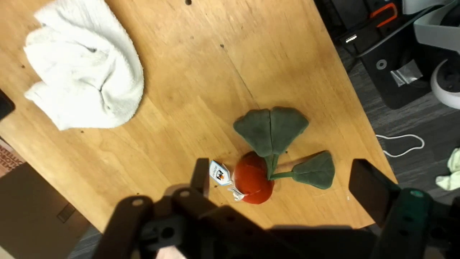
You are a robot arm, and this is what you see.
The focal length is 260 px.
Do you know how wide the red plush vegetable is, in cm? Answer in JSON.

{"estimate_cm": 5.6}

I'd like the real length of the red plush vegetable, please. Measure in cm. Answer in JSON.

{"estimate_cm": 8.2}

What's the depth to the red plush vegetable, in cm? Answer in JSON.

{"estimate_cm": 41.2}

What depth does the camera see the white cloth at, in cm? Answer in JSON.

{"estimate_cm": 39.8}

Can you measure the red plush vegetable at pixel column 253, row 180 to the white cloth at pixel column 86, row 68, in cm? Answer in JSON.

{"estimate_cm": 30.6}

